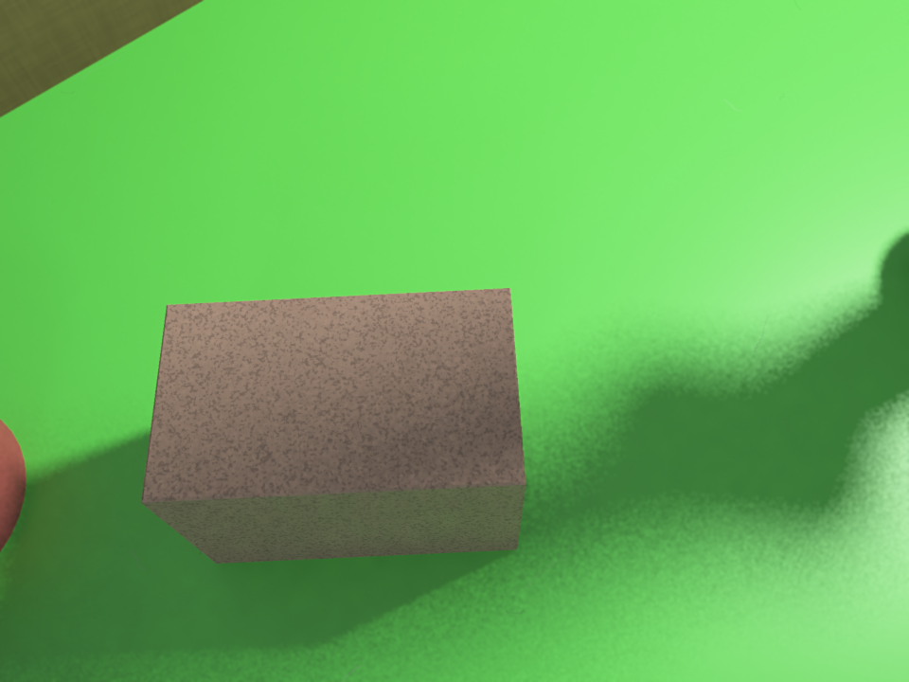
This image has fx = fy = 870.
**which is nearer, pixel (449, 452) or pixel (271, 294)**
Pixel (449, 452)

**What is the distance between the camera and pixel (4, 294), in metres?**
0.400 meters

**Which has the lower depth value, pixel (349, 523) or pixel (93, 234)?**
Pixel (349, 523)

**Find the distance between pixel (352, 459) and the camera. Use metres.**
0.269 meters

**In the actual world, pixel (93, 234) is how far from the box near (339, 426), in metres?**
0.210 meters

